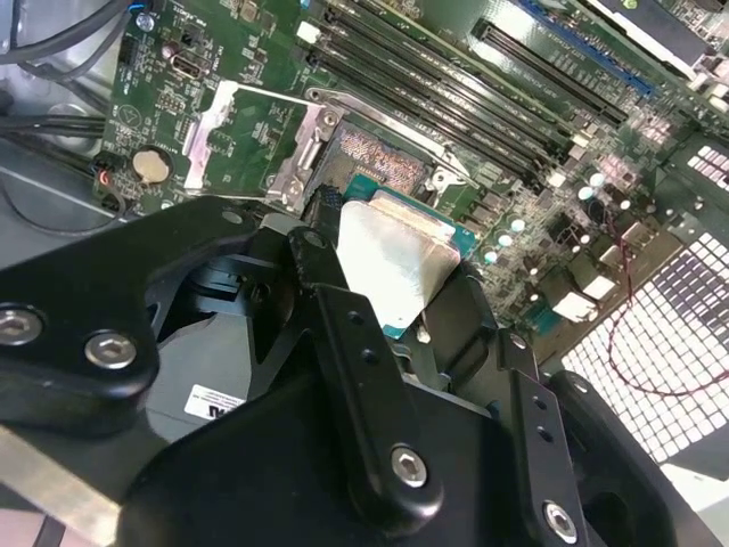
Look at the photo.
> How far from the camera would you say the spot at pixel (x=251, y=316) is?
a. 0.108m b. 0.055m
a
> How far from the camera would you say the spot at pixel (x=172, y=21) is?
a. 0.026m b. 0.107m c. 0.053m d. 0.218m
d
> How far from the camera would you say the spot at pixel (x=477, y=252) is?
a. 0.135m b. 0.291m
b
> How far from the camera would you say the spot at pixel (x=134, y=313) is?
a. 0.106m b. 0.168m c. 0.042m d. 0.067m
d
